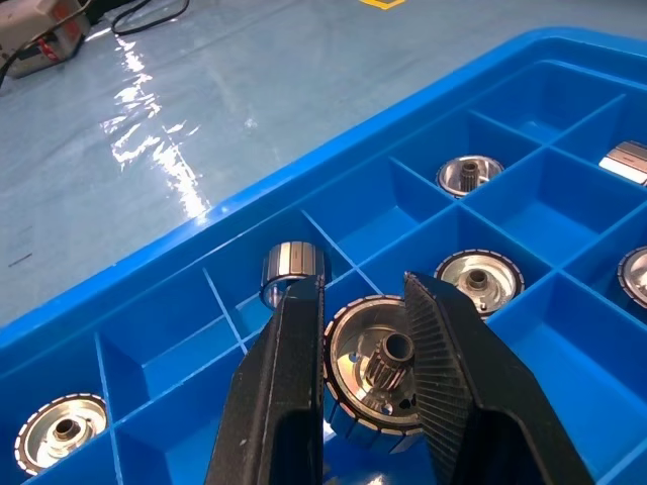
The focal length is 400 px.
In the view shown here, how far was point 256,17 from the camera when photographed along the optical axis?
0.559 metres

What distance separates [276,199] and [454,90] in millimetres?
110

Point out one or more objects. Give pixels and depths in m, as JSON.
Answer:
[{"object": "roller", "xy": [379, 378], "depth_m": 0.101}]

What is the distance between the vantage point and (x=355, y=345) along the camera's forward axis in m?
0.110

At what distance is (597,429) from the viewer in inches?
5.67

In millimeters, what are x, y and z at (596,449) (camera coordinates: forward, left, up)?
(140, -98, -73)

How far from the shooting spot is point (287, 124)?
0.351 metres

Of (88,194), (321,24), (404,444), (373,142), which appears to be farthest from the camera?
(321,24)

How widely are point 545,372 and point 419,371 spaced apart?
0.099m

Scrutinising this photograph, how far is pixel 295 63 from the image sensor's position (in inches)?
17.06

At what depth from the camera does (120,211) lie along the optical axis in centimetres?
32.1

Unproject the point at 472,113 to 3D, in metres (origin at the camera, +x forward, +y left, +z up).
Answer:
(0.217, -0.083, 0.071)

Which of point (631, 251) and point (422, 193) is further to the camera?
point (422, 193)

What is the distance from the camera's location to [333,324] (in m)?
0.111

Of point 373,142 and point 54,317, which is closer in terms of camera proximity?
point 54,317

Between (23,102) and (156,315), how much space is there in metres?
0.548

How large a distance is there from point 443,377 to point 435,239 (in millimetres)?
116

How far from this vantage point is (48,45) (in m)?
0.593
